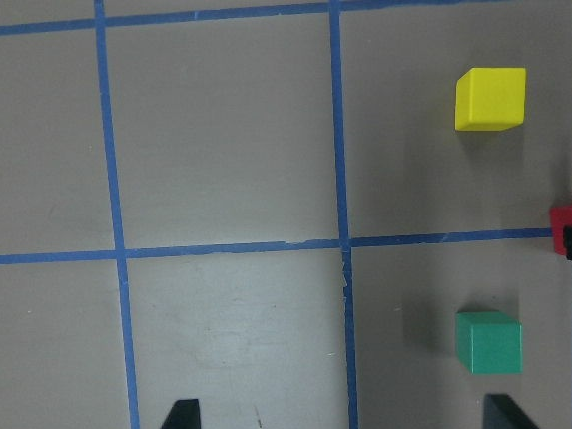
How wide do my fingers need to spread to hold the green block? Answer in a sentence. To fit around the green block, the fingers should spread 6.1 cm.
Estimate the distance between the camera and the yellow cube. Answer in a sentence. The z-distance from the camera to the yellow cube is 42.1 cm.
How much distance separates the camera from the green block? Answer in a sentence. From the viewpoint of this photo, the green block is 43.9 cm away.
